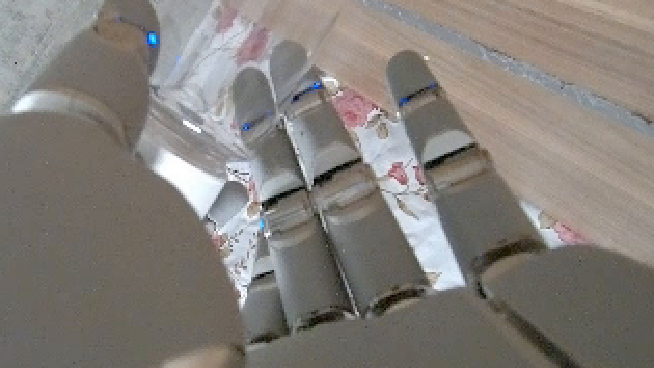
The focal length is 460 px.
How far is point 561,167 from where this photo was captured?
39.5cm

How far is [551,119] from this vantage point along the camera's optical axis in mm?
336

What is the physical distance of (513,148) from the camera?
0.426 m

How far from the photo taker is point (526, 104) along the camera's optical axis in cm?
34.4

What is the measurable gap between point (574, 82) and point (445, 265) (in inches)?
11.82

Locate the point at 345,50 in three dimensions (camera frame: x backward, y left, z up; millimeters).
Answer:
(-505, -14, 126)

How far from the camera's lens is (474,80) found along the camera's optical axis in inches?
14.22

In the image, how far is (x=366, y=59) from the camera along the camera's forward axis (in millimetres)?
482

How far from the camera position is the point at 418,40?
1.208 feet

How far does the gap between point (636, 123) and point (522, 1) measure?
8.6cm

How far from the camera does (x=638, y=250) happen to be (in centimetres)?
44.0

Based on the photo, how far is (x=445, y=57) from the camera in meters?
0.359

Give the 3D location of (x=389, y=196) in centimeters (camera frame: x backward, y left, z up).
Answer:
(-60.4, -7.0, -1.6)

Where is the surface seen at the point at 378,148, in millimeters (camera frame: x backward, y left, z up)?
(-624, -59, 40)
